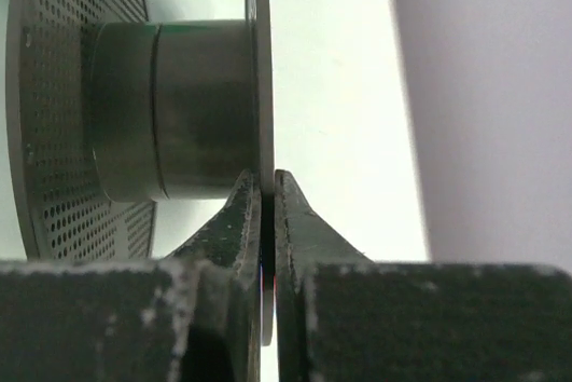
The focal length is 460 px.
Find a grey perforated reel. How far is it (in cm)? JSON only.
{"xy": [141, 103], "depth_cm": 17.4}
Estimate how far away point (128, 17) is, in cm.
21.4
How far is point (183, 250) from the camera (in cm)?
8.5
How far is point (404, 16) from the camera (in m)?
0.578
